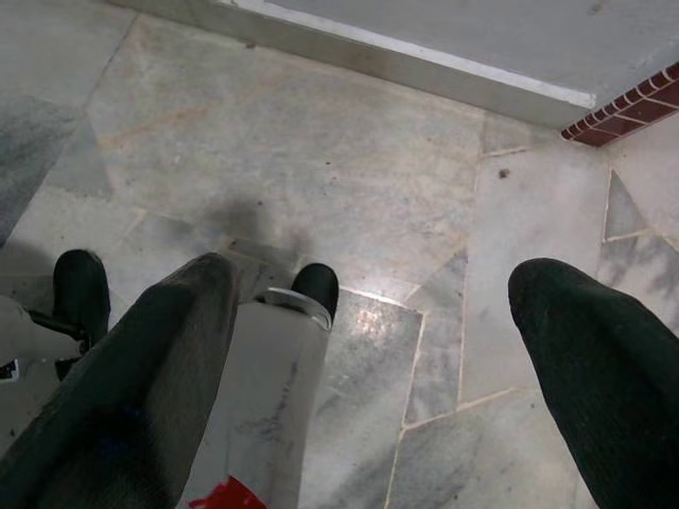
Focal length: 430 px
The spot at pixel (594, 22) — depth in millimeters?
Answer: 444 mm
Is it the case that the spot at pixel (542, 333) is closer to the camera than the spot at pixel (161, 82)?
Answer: yes
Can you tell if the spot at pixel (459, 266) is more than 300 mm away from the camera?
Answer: yes
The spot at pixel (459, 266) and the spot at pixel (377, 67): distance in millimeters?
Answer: 320 mm
